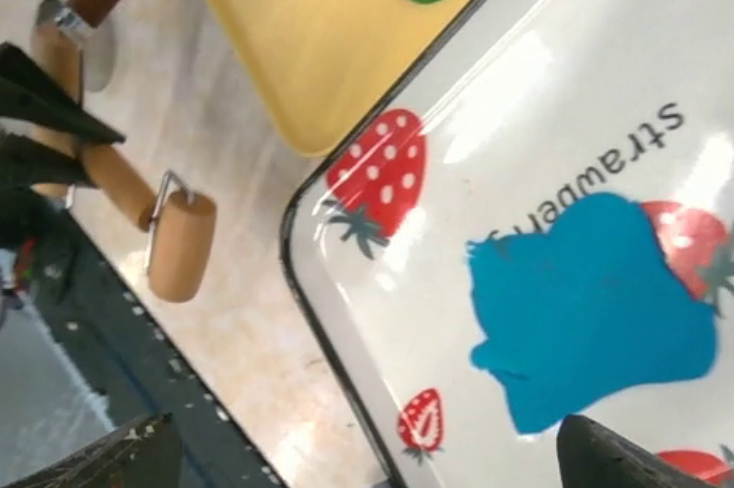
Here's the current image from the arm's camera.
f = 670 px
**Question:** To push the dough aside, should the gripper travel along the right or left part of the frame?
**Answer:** right

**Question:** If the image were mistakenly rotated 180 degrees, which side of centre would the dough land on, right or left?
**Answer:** left

